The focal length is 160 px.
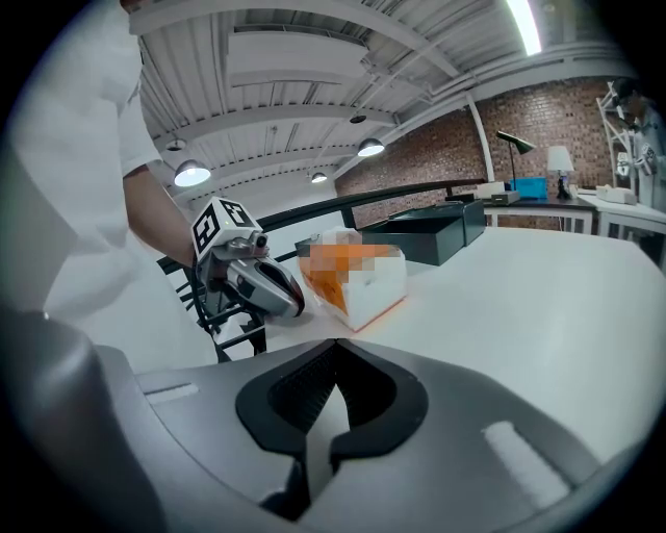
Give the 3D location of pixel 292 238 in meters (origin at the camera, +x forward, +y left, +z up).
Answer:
(4.208, 1.142, 0.694)

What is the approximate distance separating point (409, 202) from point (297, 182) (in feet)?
11.00

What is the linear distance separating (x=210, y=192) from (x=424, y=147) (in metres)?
5.61

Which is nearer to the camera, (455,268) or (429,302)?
(429,302)

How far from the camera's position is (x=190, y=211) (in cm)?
345.7

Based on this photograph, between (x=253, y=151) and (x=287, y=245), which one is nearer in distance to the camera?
(x=253, y=151)

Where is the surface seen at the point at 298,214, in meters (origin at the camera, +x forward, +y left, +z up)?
(0.788, 0.190, 0.257)

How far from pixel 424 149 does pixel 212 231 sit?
13.783 ft

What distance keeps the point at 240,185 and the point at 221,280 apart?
514.2cm

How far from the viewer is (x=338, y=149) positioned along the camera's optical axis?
374.0 centimetres

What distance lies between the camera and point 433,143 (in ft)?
8.32

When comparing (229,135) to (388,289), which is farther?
(229,135)

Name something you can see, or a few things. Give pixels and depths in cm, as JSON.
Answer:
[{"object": "pack", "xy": [358, 276], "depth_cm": 15.1}]

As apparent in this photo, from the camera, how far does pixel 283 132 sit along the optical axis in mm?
2542

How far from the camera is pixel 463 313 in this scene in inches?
5.31

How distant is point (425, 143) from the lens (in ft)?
8.79

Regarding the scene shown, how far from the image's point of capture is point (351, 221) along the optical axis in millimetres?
995

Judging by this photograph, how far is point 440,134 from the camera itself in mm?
2328
